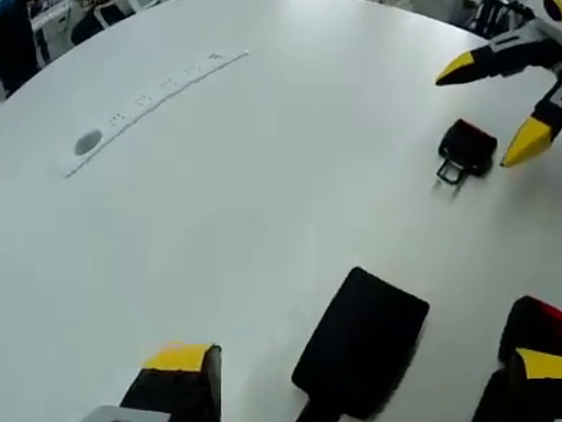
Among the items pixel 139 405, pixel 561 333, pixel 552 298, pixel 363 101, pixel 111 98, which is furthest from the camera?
pixel 111 98

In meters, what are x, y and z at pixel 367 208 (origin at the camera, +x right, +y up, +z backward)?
(0.065, 0.002, -0.225)

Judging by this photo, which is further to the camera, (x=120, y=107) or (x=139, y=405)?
(x=120, y=107)

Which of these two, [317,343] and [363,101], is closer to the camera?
[317,343]

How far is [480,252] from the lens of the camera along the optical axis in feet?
0.63

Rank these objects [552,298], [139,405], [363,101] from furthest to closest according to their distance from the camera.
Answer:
[363,101] > [552,298] > [139,405]

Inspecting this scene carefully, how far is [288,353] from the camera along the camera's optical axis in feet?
0.54

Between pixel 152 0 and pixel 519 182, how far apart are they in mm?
2876

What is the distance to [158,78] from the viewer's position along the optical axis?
38.0 centimetres

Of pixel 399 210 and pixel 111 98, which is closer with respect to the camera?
pixel 399 210

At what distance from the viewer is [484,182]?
0.23m

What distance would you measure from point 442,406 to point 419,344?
0.04 meters

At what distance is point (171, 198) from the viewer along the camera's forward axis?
0.798 feet

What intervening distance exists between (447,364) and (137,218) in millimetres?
246

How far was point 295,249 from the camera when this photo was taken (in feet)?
0.68

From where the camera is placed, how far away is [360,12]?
0.55m

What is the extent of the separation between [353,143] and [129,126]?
251 mm

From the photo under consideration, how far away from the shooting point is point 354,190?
9.34 inches

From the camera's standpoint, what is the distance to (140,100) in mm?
348

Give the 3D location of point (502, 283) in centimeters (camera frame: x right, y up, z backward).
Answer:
(15.6, -5.5, -17.4)

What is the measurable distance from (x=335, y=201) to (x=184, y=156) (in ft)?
0.48

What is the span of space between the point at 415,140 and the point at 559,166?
0.19m

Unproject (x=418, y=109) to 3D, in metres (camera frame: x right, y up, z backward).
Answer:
(0.149, 0.116, -0.305)
